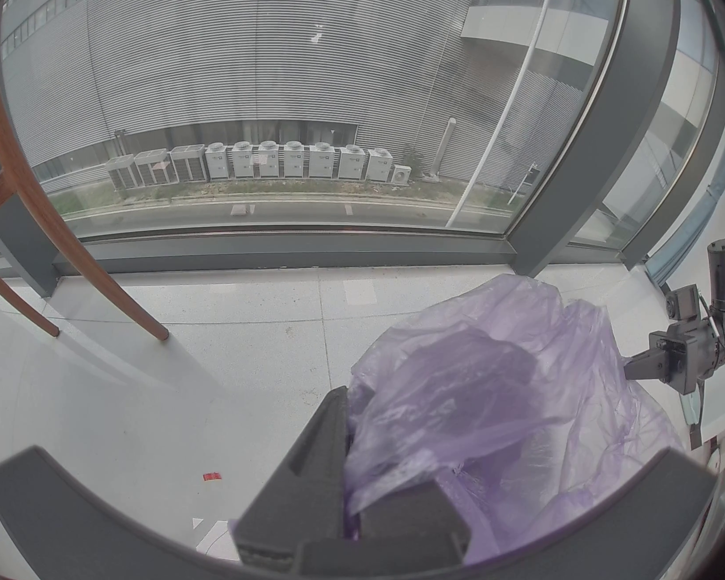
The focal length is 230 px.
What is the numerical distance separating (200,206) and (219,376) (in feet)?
1.185

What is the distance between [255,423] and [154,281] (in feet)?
1.317

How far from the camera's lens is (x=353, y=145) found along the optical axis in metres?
0.393

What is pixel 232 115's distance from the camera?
29.2 centimetres

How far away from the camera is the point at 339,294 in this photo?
51.4cm

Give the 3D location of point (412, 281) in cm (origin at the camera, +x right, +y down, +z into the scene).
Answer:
(12.7, -2.0, 58.1)

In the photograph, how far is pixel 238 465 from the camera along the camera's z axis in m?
0.284

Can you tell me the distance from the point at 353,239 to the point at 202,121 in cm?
40.9

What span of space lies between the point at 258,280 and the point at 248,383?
0.749 feet

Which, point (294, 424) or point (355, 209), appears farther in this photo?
point (355, 209)

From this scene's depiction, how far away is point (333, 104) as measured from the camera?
322mm

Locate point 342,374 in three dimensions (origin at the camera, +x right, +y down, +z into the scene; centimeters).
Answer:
(-3.5, 15.6, 41.5)

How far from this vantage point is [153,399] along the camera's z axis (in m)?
0.293

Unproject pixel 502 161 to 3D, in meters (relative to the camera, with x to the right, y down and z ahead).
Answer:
(0.358, -0.312, 0.476)

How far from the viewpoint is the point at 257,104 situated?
0.952 ft

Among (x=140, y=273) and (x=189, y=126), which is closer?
(x=189, y=126)

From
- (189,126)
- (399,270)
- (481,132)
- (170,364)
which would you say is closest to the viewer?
(189,126)

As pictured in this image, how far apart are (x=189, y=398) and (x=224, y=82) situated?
540 millimetres

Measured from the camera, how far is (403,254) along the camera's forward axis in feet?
1.888

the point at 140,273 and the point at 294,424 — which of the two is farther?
the point at 140,273

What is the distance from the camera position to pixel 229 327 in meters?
0.412

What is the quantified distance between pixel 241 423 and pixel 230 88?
0.556m

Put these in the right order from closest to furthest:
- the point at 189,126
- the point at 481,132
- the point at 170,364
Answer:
1. the point at 189,126
2. the point at 170,364
3. the point at 481,132
